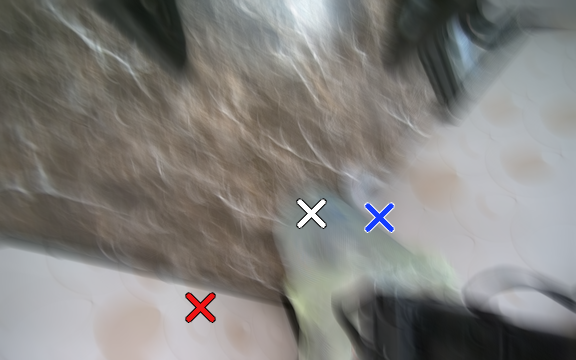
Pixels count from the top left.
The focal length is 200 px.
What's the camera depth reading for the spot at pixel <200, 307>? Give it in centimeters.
48.1 centimetres.
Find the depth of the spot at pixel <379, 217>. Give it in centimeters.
60.9 centimetres.
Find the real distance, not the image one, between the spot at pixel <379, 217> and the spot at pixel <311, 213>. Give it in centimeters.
28.2 centimetres.
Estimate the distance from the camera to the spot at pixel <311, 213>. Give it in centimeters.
44.3 centimetres.
